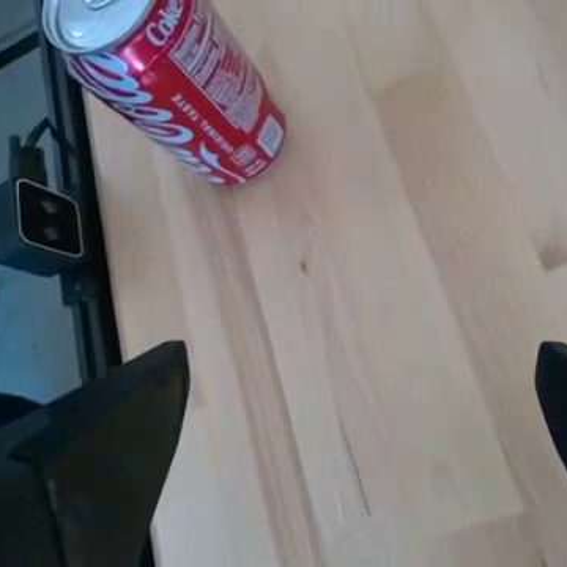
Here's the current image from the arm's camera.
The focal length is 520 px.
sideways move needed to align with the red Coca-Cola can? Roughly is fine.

Around 3 in left.

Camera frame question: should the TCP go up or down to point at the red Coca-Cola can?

That's a move up.

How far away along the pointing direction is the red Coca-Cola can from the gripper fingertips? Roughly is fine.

5 in in the pointing direction.

